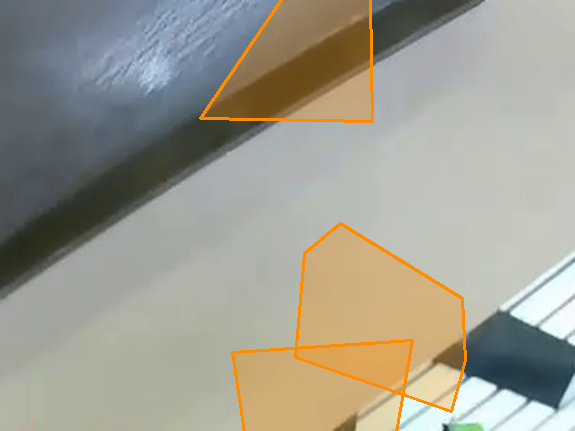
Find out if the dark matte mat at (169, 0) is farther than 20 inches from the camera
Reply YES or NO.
NO

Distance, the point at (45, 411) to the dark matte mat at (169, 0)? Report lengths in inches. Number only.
8.2

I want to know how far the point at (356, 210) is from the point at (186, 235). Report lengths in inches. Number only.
3.4

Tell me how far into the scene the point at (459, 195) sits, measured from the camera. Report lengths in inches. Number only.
13.9

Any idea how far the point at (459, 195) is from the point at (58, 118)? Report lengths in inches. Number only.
8.1

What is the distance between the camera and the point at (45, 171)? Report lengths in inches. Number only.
11.8

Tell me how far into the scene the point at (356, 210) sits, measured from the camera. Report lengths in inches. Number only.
13.4

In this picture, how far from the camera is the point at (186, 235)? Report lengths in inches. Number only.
12.7

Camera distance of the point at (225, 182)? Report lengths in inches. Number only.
12.7

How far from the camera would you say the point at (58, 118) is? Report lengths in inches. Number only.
11.7

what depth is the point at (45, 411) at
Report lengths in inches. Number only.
12.5

